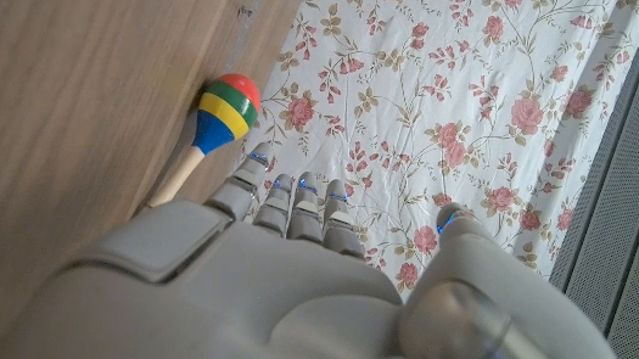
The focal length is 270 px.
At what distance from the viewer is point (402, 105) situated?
624 mm

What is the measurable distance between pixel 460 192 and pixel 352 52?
0.394 meters

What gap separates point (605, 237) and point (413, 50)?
1.225 metres

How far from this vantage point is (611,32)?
691 millimetres

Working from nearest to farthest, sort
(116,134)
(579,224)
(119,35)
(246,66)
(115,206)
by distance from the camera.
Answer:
(119,35) → (116,134) → (115,206) → (246,66) → (579,224)

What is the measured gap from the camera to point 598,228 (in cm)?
116.8

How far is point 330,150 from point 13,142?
52.1cm

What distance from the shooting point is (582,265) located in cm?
115.5

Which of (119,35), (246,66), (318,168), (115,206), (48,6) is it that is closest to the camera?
(48,6)

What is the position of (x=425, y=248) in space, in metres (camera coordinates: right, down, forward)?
(0.249, 0.151, 0.642)

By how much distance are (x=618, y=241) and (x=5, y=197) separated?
1.742 meters

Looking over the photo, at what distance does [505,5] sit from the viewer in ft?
2.133

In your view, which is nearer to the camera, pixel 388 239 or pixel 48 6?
pixel 48 6

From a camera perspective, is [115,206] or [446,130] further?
[446,130]

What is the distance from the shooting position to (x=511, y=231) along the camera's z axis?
0.661m

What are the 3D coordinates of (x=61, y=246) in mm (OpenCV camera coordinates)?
(-155, 37, 159)

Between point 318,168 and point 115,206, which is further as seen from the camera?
point 318,168

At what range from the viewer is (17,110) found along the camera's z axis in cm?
10.2

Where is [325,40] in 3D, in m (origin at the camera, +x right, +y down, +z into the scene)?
(0.013, -0.284, 0.594)

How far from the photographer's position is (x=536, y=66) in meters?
0.658

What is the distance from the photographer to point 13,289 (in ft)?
0.449

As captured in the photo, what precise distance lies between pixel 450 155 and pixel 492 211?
0.161m

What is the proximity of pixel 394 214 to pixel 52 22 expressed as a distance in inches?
24.07
